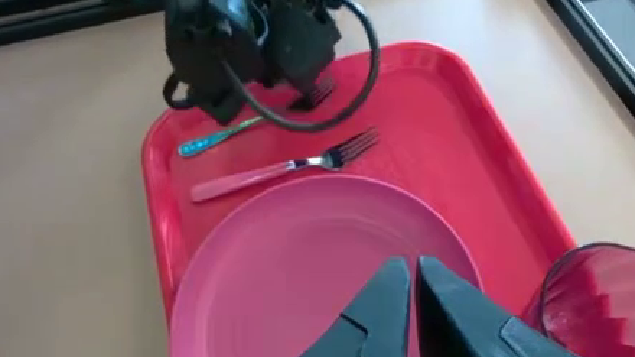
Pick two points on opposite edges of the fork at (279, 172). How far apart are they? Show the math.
True size ≈ 19.1 cm
Edge pixels: (194, 200), (375, 142)
Size in the image = √((375 − 194)² + (200 − 142)²) = 190 px
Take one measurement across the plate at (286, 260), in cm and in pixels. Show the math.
True size ≈ 23.7 cm
Edge pixels: (171, 326), (433, 212)
Size in the image = √((433 − 171)² + (326 − 212)²) = 286 px
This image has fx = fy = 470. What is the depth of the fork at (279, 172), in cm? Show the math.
Distance = focal length × true size ÷ size in the image = 470 × 19.1 ÷ 190 = 47.2 cm
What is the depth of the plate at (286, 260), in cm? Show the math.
Distance = focal length × true size ÷ size in the image = 470 × 23.7 ÷ 286 = 38.9 cm
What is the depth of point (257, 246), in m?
0.421
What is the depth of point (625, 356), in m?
0.285
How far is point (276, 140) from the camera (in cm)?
49.6
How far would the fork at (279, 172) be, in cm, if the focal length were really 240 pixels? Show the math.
Distance = focal length × true size ÷ size in the image = 240 × 19.1 ÷ 190 = 24.1 cm
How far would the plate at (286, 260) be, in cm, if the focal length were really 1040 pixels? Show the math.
Distance = focal length × true size ÷ size in the image = 1040 × 23.7 ÷ 286 = 86.2 cm
